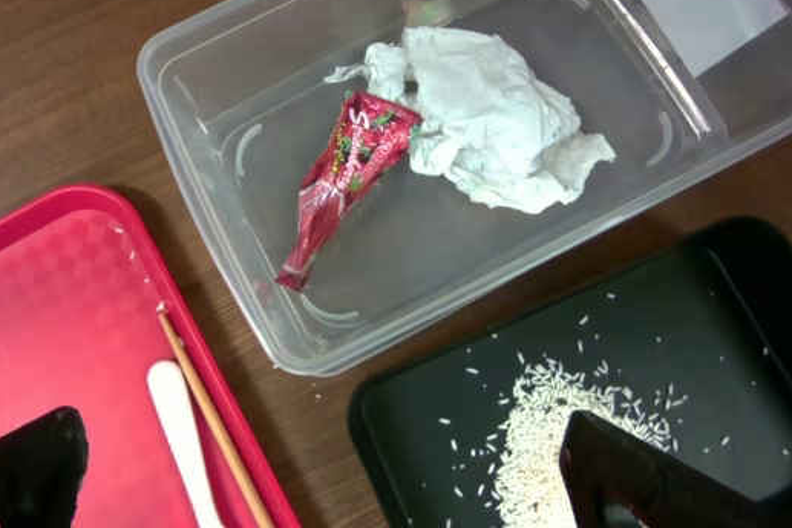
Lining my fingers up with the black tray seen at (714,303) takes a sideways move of 0.246 m to the right.
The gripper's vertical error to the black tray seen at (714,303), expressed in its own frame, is 0.088 m down.
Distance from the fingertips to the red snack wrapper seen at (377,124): 0.252 m.
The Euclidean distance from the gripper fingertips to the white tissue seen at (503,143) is 0.225 m.
